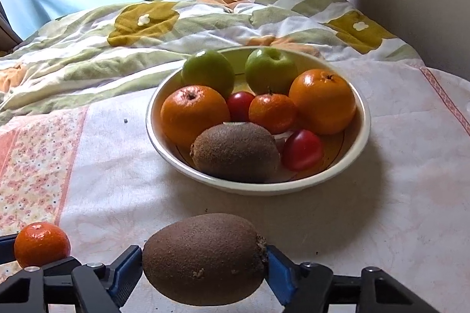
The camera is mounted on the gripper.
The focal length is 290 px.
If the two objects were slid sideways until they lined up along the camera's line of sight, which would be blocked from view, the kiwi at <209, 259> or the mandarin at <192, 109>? the mandarin
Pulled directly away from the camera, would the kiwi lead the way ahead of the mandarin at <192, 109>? no
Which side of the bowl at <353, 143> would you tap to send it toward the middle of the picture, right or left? right
